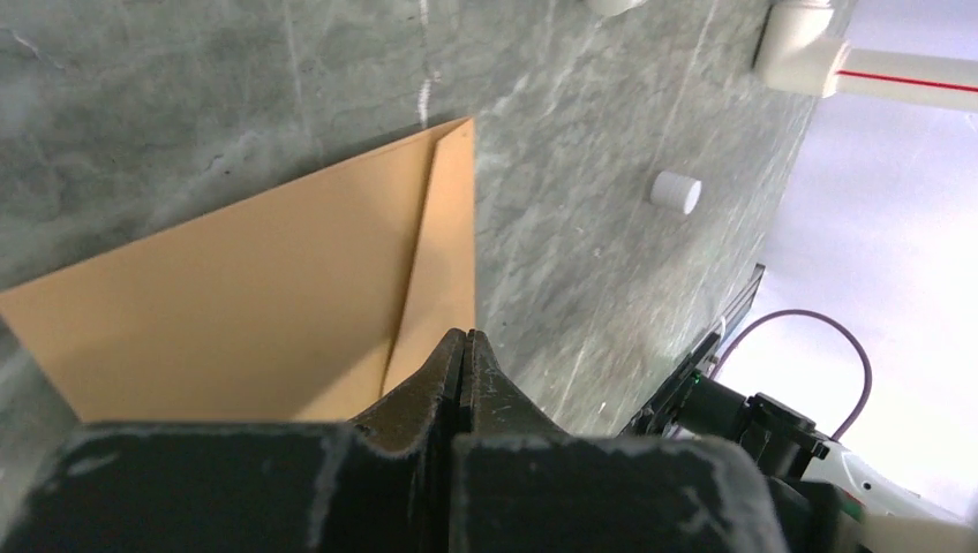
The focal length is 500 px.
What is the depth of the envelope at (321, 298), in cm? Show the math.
Real size ≈ 11.1 cm
Edges: (64, 397), (473, 241)
Size in pixels = √((473 − 64)² + (397 − 241)²) = 438 px
Distance = focal length × real size ÷ size in pixels = 500 × 11.1 ÷ 438 = 12.7 cm
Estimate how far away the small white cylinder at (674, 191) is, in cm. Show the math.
Real size ≈ 2.5 cm
Edges: (652, 184), (697, 199)
Size in pixels = √((697 − 652)² + (199 − 184)²) = 47 px
Distance = focal length × real size ÷ size in pixels = 500 × 2.5 ÷ 47 = 26.6 cm
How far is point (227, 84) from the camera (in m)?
0.094
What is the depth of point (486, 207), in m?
0.170
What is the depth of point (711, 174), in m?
0.352
